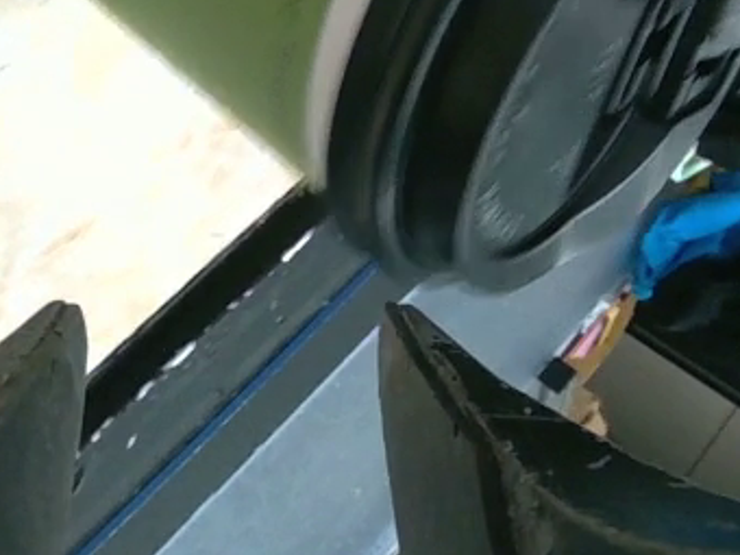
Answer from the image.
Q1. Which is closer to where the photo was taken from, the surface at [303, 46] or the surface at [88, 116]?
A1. Looks like the surface at [303, 46].

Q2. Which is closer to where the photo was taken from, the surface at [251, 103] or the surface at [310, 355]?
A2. Looks like the surface at [251, 103].

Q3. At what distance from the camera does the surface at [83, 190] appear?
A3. Close to 0.250 m.

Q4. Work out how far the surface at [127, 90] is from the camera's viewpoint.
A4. Its depth is about 0.241 m.

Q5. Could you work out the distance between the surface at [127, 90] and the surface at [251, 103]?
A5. 0.117 m

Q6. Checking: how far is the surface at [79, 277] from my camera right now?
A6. Approximately 0.272 m.

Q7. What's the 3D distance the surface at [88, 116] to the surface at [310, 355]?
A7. About 0.223 m, straight-line.

